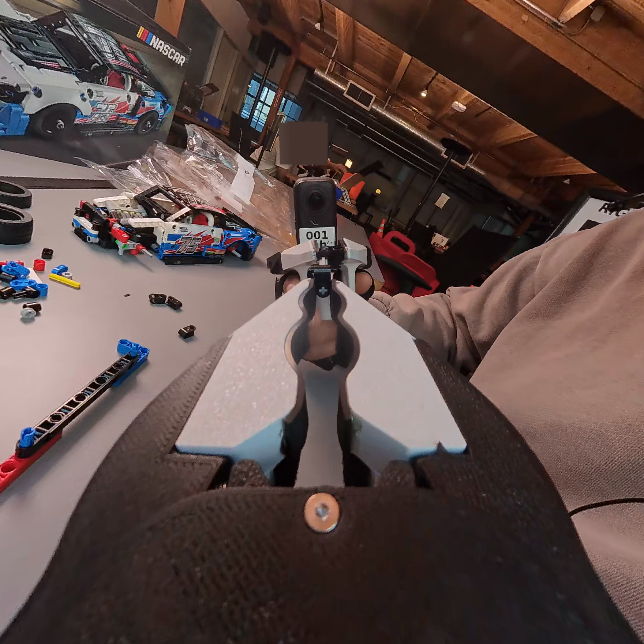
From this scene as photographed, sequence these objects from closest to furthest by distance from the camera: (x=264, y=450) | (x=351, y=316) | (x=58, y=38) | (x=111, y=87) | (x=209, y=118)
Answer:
(x=264, y=450) < (x=351, y=316) < (x=58, y=38) < (x=111, y=87) < (x=209, y=118)

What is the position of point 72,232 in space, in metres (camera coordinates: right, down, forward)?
(-0.286, -0.103, 0.336)

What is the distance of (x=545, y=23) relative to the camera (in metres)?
2.804

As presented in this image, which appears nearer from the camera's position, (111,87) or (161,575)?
(161,575)

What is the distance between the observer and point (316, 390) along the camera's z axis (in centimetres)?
31.1

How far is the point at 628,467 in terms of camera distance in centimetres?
17.1

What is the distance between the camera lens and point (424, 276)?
46.03 inches

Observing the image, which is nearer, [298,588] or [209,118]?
[298,588]

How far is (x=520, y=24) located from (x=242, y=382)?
4.530 metres

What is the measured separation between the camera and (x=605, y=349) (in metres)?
0.219

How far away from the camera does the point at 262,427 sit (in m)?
0.069

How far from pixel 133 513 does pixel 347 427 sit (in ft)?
0.150

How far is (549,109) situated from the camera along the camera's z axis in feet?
11.053

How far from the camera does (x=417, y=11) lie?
10.187 ft

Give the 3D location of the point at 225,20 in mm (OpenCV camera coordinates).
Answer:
(-1552, -4883, 4590)

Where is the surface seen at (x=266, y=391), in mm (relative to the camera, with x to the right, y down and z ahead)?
(-14, 18, 78)

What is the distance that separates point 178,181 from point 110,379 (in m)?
0.434

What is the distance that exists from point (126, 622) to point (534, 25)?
15.169 ft

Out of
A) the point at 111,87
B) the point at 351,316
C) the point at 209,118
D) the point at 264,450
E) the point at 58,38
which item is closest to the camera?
the point at 264,450

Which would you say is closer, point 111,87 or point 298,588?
point 298,588

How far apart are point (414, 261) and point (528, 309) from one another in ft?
2.878

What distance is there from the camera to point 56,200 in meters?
0.378

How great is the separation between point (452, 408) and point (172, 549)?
6.3 cm
